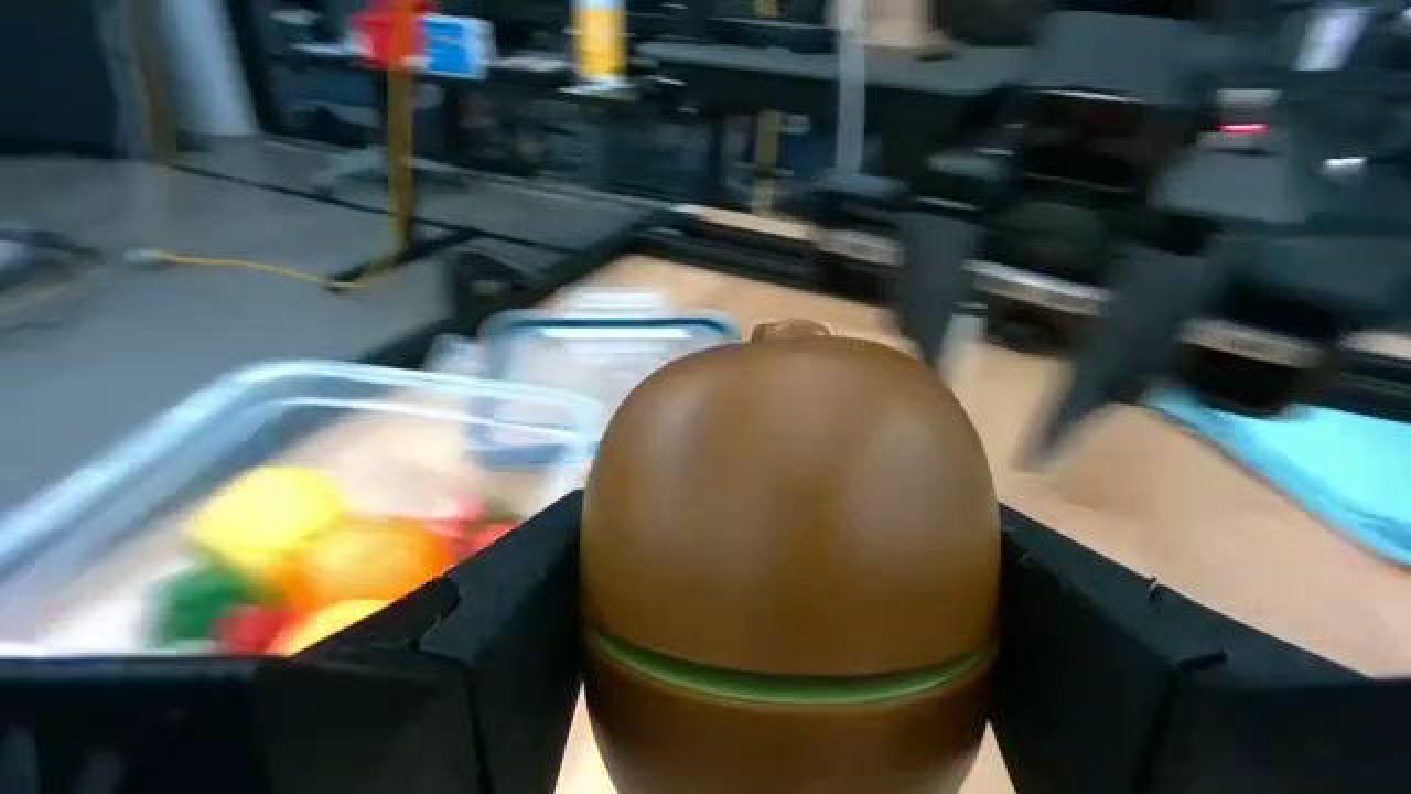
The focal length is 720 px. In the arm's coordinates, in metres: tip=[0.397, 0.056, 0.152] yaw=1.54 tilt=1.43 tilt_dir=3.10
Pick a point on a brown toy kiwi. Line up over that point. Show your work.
Brown toy kiwi: at (783, 532)
Where the gripper would land: below the image
Error right in the image ≈ -0.004 m
Error up in the image ≈ -0.028 m, after correcting for the viewing angle (in raw pixels, the point is above the landing spot)
Image right, in the arm's axes = (cos(yaw), sin(yaw)) = (cos(1.54), sin(1.54)) = (0.031, 1.000)
Image up, in the arm's axes = (-sin(yaw), cos(yaw)) = (-1.000, 0.031)
Move = error right * image right + error up * image up = -0.004 * (0.031, 1.000) + (-0.028) * (-1.000, 0.031) = (0.028, -0.005) m
Goal = tip + move = (0.397, 0.056) + (0.028, -0.005) = (0.425, 0.051) m
Distance to move = sqrt(0.028^2 + (-0.005)^2) = 0.028 m
Lined up to begin with (within 0.02 m)? 0.028 >= 0.02, so no
